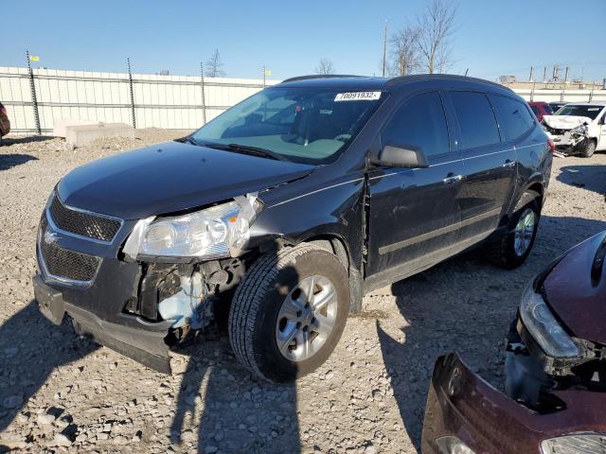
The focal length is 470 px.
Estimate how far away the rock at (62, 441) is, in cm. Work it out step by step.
Endpoints: (54, 442), (72, 442)
Actual size ~ 9.1 cm
Size in pixels = 72 - 54 = 18 px
Depth = focal length * actual size / size in pixels = 470 * 9.1 / 18 = 237.6 cm
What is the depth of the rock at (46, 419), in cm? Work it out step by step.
Endpoints: (36, 419), (55, 419)
Actual size ~ 10.2 cm
Size in pixels = 55 - 36 = 19 px
Depth = focal length * actual size / size in pixels = 470 * 10.2 / 19 = 252.3 cm
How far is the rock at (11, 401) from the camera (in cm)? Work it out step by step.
Endpoints: (2, 403), (23, 400)
Actual size ~ 11.8 cm
Size in pixels = sqrt((23 - 2)**2 + (403 - 400)**2) = 21 px
Depth = focal length * actual size / size in pixels = 470 * 11.8 / 21 = 264.1 cm
